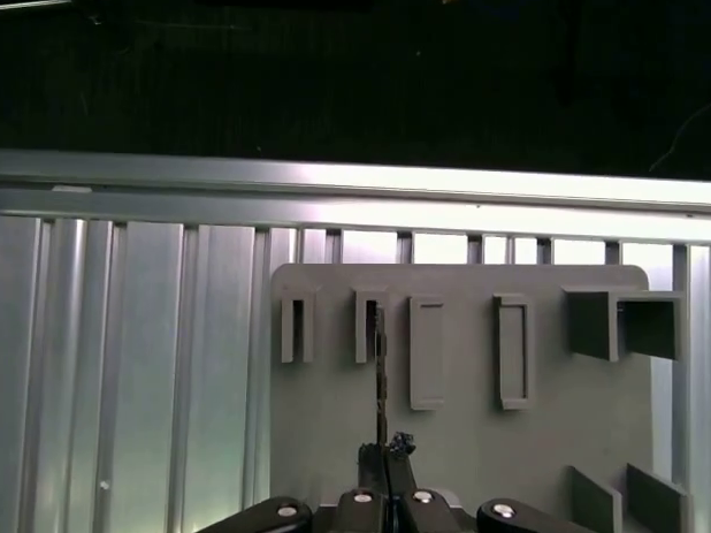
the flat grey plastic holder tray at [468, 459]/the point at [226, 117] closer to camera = flat grey plastic holder tray at [468, 459]
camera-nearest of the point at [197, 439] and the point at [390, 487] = point at [390, 487]
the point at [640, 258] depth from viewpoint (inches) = 10.2
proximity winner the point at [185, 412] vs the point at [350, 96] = point at [185, 412]
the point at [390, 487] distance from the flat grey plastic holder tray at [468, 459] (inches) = 5.1
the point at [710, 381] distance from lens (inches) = 10.1
